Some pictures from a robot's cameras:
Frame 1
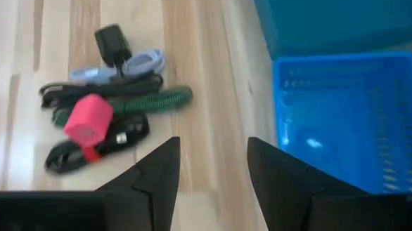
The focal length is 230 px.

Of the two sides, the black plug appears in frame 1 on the left.
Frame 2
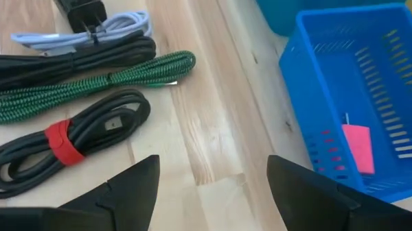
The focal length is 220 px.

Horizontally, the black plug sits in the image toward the left.
